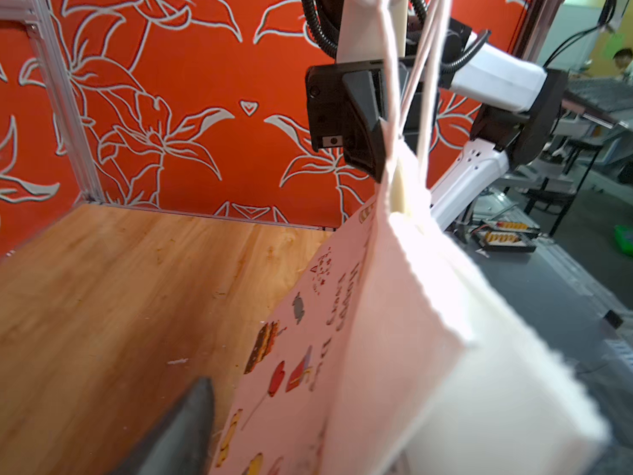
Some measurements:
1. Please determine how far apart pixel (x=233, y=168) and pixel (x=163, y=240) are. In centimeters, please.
24.9 cm
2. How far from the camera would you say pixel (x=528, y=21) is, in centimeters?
56.2 cm
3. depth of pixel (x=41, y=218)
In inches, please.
25.9 in
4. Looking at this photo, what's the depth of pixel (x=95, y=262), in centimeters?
57.6 cm
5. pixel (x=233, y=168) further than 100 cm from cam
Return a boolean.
false
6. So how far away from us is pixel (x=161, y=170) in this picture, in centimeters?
77.5 cm
